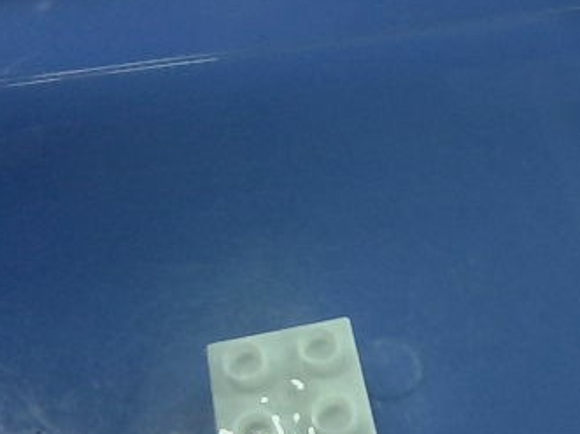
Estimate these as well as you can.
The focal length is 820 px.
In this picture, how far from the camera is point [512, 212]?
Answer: 219 mm
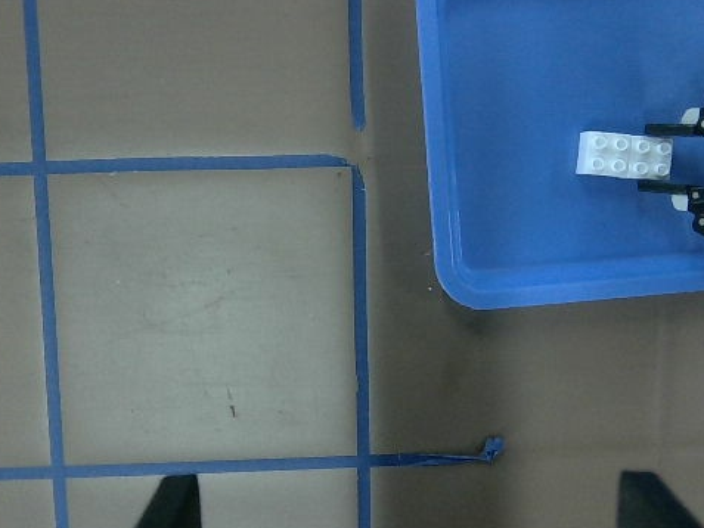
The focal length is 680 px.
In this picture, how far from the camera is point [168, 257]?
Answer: 527 mm
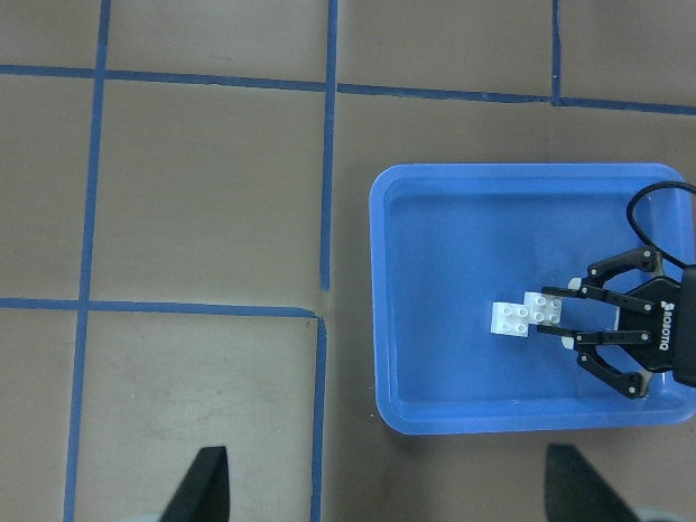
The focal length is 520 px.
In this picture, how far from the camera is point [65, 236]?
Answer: 525 mm
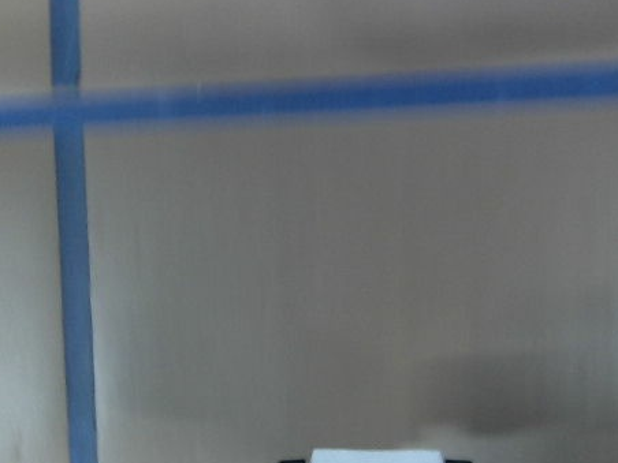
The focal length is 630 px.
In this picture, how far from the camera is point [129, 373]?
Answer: 213 mm
